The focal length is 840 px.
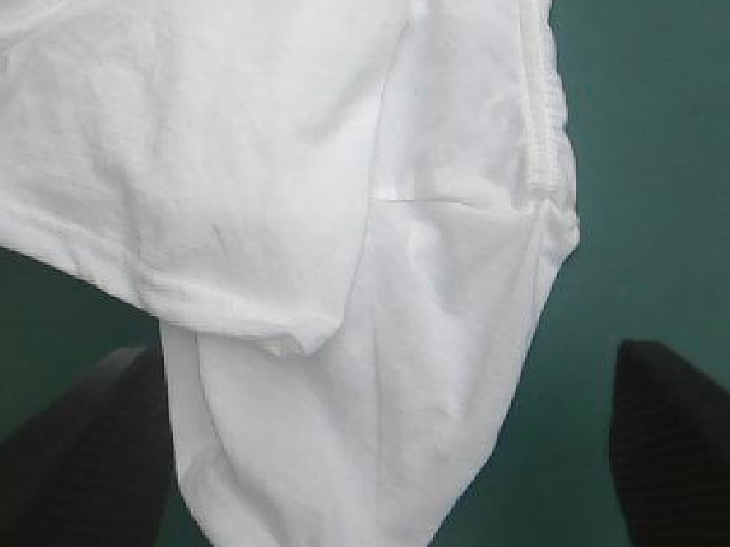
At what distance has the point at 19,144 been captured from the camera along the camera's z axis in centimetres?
34.9

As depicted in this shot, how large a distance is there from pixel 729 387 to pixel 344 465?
5.64 inches

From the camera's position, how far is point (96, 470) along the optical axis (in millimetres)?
99

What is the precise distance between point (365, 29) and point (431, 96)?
0.04m

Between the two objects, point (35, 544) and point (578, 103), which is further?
point (578, 103)

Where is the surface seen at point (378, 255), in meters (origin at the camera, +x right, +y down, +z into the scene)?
(0.005, -0.007, 0.329)

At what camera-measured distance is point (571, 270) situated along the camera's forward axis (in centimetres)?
32.5

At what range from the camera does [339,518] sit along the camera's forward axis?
1.065 feet

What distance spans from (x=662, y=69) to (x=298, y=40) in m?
0.15

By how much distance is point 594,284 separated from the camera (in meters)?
0.32

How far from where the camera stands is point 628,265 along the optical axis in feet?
1.05

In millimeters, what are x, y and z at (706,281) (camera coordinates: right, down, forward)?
(127, 3, 316)

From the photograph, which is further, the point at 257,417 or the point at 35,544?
the point at 257,417

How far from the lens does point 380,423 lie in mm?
328

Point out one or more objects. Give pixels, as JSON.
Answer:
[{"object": "T-shirt", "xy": [272, 120]}]

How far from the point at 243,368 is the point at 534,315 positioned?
0.375ft

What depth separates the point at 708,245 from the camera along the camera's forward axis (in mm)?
318
